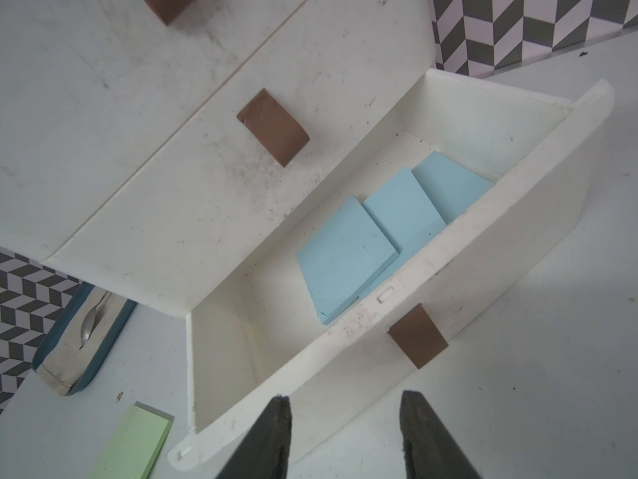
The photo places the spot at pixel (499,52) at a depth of 28 cm.
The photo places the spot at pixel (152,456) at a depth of 23 cm.
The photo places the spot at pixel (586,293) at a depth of 15 cm.
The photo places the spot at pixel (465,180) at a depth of 21 cm.
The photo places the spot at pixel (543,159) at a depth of 12 cm.
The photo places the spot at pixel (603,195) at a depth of 17 cm.
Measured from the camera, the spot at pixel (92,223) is 14 cm away.
